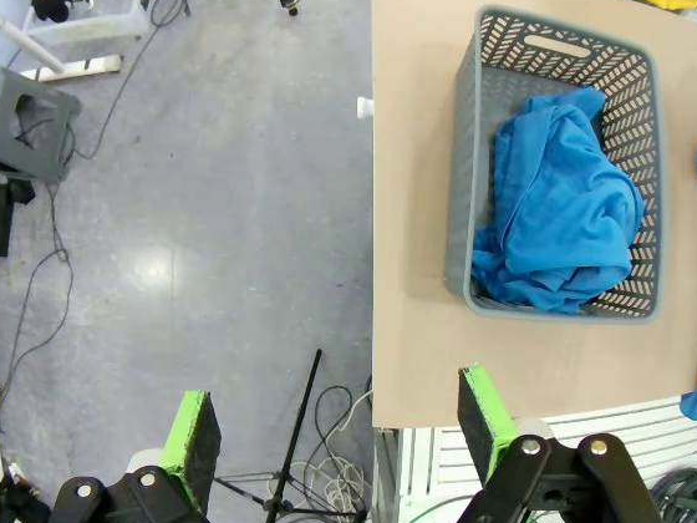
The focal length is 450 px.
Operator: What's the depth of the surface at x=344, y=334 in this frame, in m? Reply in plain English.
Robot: Looks like 1.37 m.
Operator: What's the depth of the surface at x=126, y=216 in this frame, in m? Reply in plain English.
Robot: Looks like 1.38 m.
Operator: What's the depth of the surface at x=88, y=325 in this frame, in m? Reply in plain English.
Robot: Looks like 1.37 m.
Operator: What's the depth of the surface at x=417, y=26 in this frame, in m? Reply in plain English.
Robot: Looks like 0.51 m.
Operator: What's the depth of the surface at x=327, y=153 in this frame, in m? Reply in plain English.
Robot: Looks like 1.38 m.
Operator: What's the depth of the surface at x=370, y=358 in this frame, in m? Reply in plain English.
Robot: Looks like 1.37 m.
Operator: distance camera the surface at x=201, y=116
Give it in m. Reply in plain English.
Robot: Approximately 1.38 m.
